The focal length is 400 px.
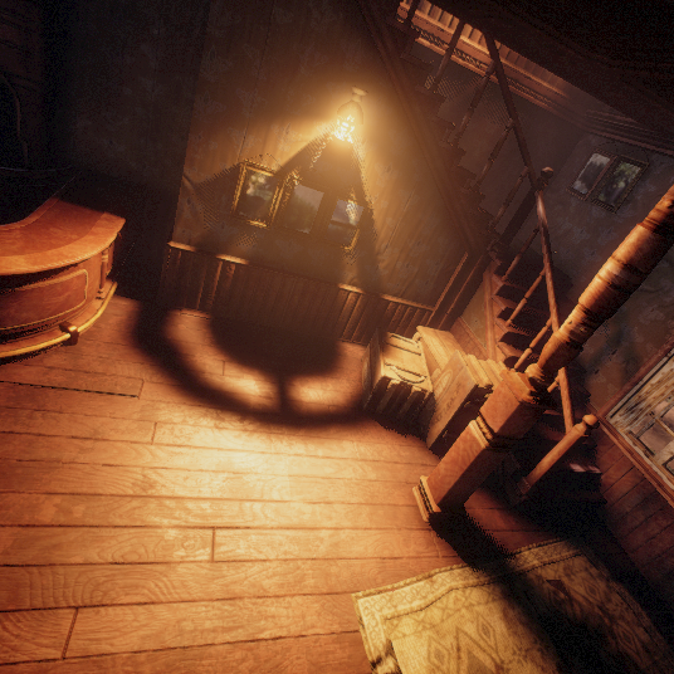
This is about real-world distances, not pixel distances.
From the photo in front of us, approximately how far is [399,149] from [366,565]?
4.16m

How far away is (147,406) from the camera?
12.5 feet

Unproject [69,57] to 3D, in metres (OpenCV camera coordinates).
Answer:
(-2.99, -3.14, 4.48)

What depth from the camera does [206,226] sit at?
182 inches

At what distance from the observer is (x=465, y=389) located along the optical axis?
4281mm

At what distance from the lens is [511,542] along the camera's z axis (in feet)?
13.3

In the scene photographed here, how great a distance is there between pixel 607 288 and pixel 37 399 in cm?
450

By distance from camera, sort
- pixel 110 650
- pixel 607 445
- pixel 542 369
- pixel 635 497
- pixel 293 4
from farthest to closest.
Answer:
pixel 607 445, pixel 635 497, pixel 293 4, pixel 542 369, pixel 110 650

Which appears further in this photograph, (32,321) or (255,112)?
(255,112)

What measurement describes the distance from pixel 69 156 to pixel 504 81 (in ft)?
17.1

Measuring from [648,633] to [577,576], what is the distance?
2.23 feet

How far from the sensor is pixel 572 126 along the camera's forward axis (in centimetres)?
596

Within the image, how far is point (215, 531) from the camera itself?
10.2ft

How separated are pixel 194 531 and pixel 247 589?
569 mm

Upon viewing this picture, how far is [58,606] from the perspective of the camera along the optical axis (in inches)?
96.3

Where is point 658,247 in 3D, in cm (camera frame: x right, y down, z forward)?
(199, -56, 245)

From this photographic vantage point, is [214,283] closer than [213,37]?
No

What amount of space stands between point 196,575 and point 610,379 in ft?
16.7

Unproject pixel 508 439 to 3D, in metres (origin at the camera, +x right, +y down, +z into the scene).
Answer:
(1.43, 0.85, 3.35)

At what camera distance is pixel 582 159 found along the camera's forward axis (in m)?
5.99

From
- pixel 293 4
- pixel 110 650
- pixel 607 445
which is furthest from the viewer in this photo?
pixel 607 445

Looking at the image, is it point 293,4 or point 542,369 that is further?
point 293,4

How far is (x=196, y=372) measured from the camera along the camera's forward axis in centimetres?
437
